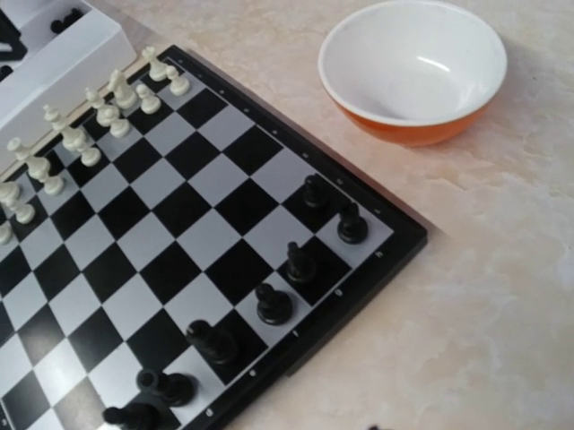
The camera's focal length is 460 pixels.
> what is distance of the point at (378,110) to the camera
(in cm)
The point at (378,110) sits about 30.9 cm away.
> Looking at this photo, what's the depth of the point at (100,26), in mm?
Approximately 442 mm.
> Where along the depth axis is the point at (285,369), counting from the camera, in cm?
Somewhere near 23.3 cm.
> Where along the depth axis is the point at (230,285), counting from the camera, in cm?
26.3 cm or so.
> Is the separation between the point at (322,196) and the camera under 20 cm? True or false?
false
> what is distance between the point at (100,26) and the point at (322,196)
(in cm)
I'd say 33.2 cm.
